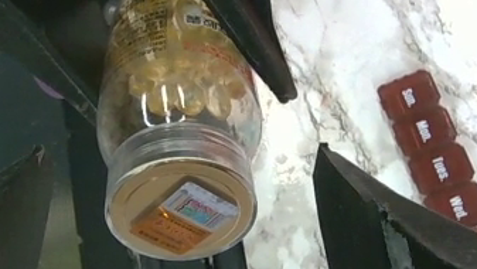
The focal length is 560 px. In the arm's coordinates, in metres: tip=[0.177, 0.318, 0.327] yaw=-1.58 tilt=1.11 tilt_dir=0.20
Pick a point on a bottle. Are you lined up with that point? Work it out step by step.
Bottle: pixel (180, 108)
Where the gripper would land if lowered straight down: (182, 164)
Error right in the image: about 0.002 m
Error up in the image: about 0.014 m
Image right, in the arm's axes = (cos(yaw), sin(yaw)) = (cos(-1.58), sin(-1.58)) = (-0.009, -1.000)
Image up, in the arm's axes = (-sin(yaw), cos(yaw)) = (1.000, -0.009)
Move = error right * image right + error up * image up = 0.002 * (-0.009, -1.000) + 0.014 * (1.000, -0.009) = (0.014, -0.002) m
Target = tip + move = (0.177, 0.318) + (0.014, -0.002) = (0.191, 0.316) m
Length of the move = sqrt(0.014^2 + (-0.002)^2) = 0.014 m
Lined up (within 0.02 m)? 0.014 < 0.02, so yes
